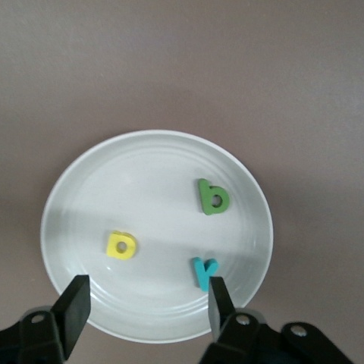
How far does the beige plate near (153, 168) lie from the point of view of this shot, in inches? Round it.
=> 10
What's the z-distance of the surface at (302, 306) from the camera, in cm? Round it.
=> 30
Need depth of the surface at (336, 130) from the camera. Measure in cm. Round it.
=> 26
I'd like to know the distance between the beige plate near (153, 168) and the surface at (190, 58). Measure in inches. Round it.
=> 4
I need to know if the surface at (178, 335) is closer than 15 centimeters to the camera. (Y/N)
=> N
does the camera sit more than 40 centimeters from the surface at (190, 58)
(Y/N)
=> N
